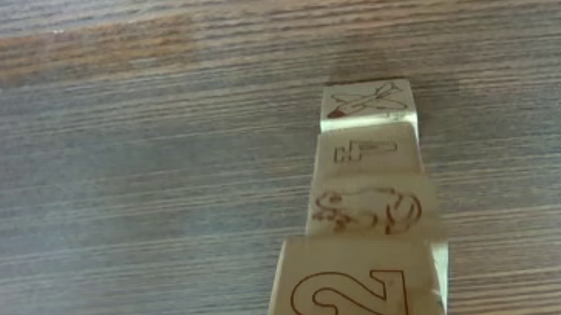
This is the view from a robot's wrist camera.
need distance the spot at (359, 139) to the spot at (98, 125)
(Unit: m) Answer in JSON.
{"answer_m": 0.108}
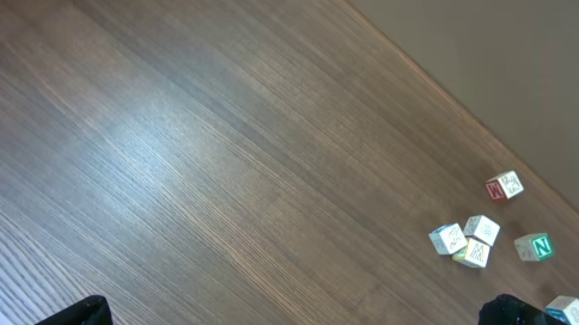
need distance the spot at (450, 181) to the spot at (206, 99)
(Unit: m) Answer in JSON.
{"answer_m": 0.349}
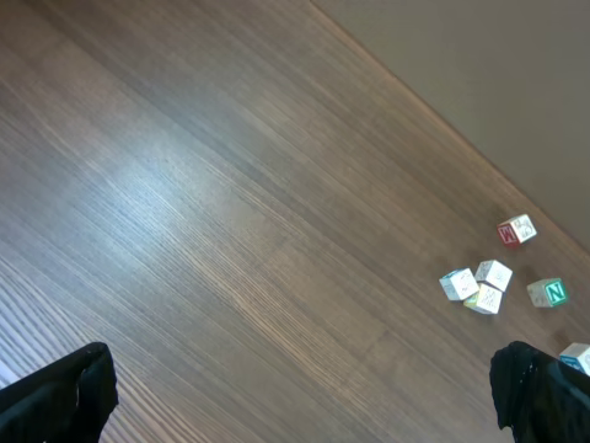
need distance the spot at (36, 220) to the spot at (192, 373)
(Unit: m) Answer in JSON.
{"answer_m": 0.240}
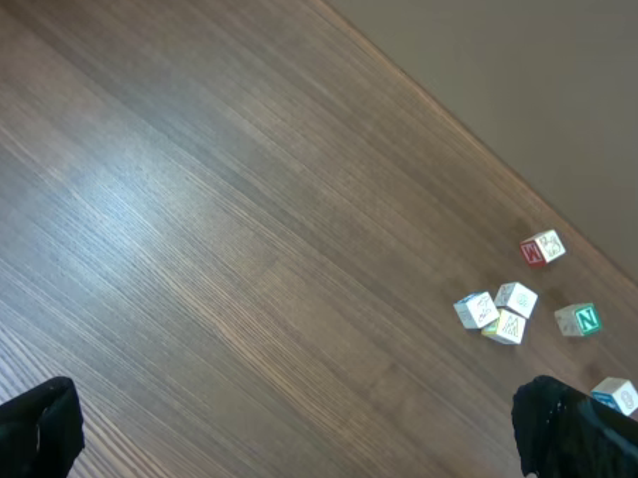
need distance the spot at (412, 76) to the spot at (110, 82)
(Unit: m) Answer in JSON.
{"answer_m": 0.356}
